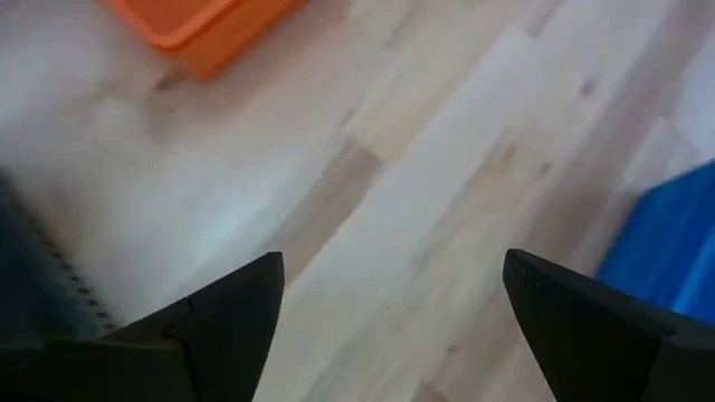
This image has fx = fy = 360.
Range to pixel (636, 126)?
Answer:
about 26.7 centimetres
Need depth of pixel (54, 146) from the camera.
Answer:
about 18.7 centimetres
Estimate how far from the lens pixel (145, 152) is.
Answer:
about 19.5 centimetres
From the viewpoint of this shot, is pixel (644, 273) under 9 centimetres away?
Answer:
no
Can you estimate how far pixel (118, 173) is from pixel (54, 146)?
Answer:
about 3.4 centimetres
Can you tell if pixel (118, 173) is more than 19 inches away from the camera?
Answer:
no
